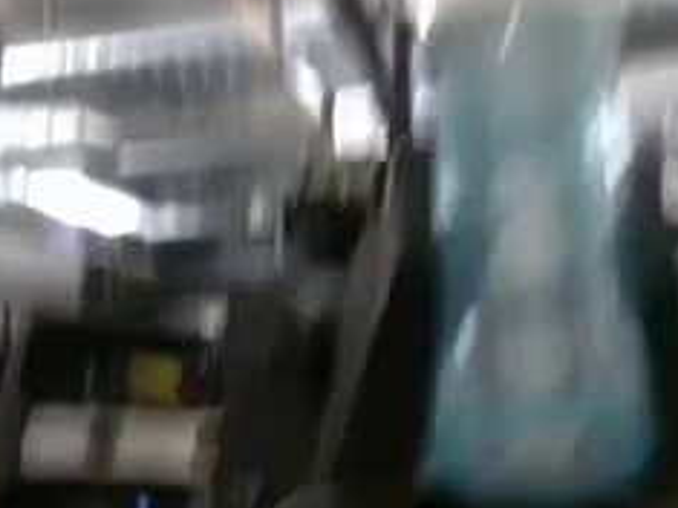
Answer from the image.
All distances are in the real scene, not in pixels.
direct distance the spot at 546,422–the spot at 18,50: 169.9 in
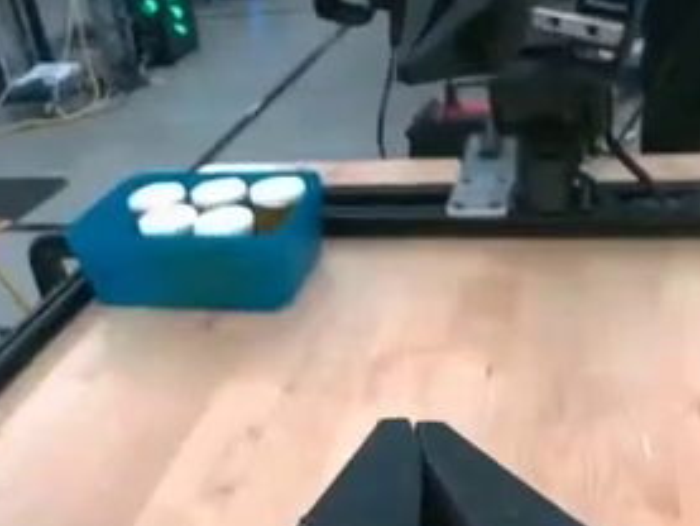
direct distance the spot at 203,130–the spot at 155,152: 11.4 in
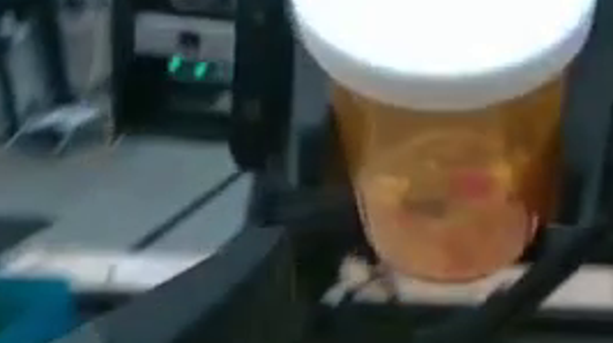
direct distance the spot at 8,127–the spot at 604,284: 177.1 in
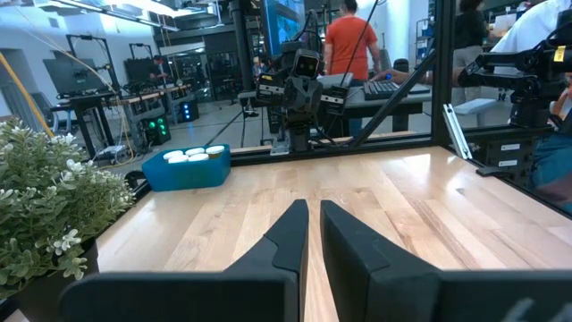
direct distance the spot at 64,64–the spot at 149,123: 45.0 in
